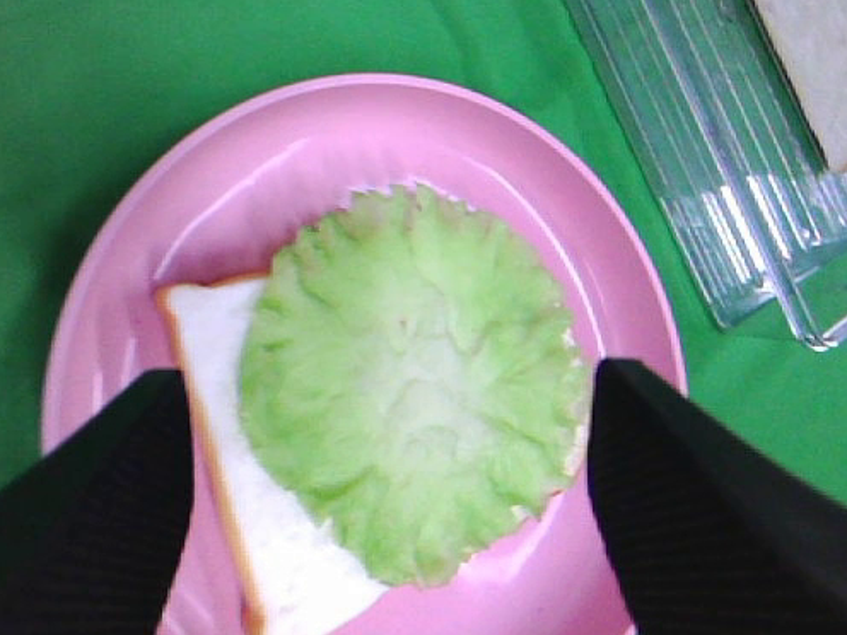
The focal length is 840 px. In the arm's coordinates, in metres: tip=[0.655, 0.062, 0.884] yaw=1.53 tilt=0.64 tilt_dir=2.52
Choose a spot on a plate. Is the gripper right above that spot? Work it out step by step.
Plate: pixel (284, 157)
Spot straight below the gripper: (201, 380)
Error right in the image: about 0.026 m
Error up in the image: about 0.069 m
Image right, in the arm's axes = (cos(yaw), sin(yaw)) = (cos(1.53), sin(1.53)) = (0.041, 0.999)
Image up, in the arm's axes = (-sin(yaw), cos(yaw)) = (-0.999, 0.041)
Move = error right * image right + error up * image up = 0.026 * (0.041, 0.999) + 0.069 * (-0.999, 0.041) = (-0.068, 0.029) m
Target = tip + move = (0.655, 0.062) + (-0.068, 0.029) = (0.587, 0.091) m
Length of the move = sqrt((-0.068)^2 + 0.029^2) = 0.074 m
Lined up (within 0.02 m)? 0.074 >= 0.02, so no
